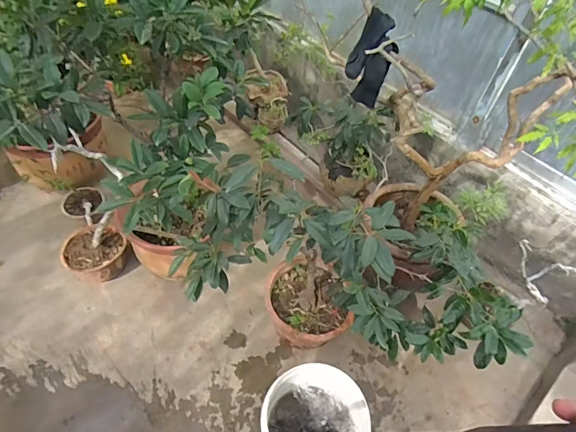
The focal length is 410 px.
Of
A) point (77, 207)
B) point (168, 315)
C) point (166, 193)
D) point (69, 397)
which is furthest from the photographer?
point (77, 207)

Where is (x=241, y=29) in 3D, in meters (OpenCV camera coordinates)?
(-0.125, -0.502, 1.102)

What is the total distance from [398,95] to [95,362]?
1371 millimetres

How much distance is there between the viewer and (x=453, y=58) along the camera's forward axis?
1608 mm

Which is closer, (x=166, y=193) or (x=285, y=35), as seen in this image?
(x=166, y=193)

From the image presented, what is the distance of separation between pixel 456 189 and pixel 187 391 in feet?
4.521

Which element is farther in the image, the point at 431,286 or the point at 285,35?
the point at 285,35

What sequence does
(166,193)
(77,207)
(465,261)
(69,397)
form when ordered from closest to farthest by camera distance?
(166,193)
(465,261)
(69,397)
(77,207)

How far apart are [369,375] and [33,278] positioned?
4.602ft

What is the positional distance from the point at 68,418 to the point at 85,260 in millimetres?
546

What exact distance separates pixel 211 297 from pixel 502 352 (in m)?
1.063

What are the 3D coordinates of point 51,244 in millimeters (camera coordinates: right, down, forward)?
(-1013, 124, 1775)

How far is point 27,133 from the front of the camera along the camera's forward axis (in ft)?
2.584

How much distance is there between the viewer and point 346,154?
1496 mm

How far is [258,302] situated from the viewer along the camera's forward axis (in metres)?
1.668

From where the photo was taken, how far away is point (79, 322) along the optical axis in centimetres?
159.7

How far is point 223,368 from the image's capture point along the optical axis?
1.517 meters

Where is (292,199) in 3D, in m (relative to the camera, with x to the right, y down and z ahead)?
(0.011, -0.041, 1.030)

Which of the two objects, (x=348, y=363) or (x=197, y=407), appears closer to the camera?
(x=197, y=407)

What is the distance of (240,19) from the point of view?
1.099 m

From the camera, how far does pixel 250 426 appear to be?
1.396m

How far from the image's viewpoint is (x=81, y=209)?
1800 millimetres

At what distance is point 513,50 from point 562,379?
3.954 feet
